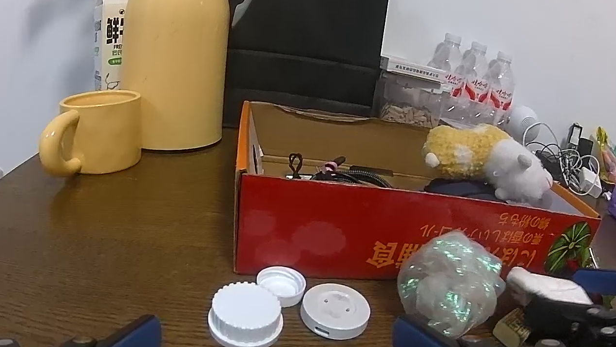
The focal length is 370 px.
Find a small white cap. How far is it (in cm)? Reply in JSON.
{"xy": [335, 310], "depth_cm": 20.2}
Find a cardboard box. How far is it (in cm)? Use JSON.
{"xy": [321, 229], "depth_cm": 21.8}
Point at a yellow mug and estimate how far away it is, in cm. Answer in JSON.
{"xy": [94, 136], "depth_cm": 33.1}
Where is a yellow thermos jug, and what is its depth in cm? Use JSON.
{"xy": [175, 32], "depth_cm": 36.3}
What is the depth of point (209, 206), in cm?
31.6
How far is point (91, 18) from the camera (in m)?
0.557
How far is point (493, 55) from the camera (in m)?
0.588
